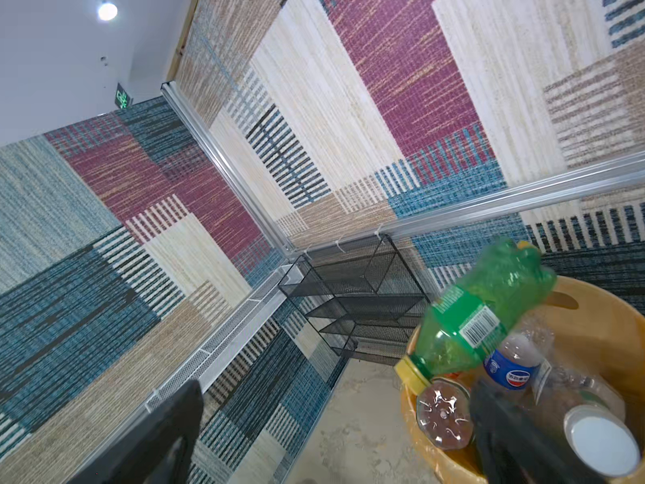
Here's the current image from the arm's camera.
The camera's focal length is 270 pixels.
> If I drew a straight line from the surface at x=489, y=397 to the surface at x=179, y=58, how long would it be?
around 835mm
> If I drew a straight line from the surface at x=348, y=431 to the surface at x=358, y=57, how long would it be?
around 798mm
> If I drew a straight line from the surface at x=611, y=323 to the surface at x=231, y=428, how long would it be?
around 800mm
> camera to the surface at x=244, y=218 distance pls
around 845mm
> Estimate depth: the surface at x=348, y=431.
around 721mm
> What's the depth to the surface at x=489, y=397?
around 78mm
